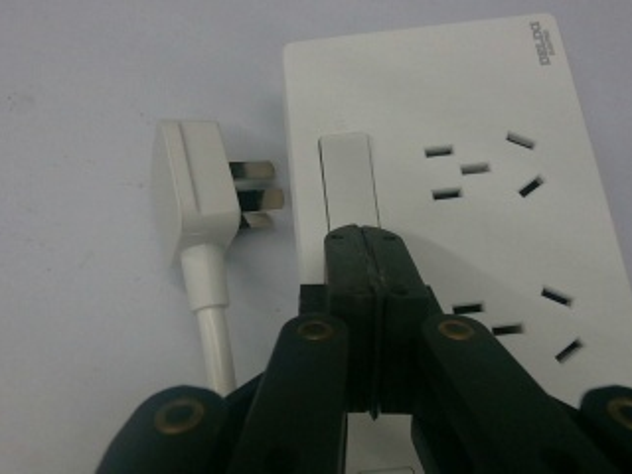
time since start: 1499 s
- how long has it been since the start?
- it's been 1499 seconds since the start.
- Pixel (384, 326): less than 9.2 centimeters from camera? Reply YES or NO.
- YES
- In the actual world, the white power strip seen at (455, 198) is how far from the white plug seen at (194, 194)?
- about 6.9 centimeters
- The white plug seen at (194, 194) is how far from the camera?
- about 11.0 centimeters
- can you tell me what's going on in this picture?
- a dark gripper is over a white power strip with slotted sockets, and a white plug with a cord lies to its left on a pale surface.
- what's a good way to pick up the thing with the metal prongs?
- by its plastic body, not the cord
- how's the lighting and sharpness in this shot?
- it's a bit dim and slightly soft, but the main things are still easy to make out.
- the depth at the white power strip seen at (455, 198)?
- about 11.7 centimeters
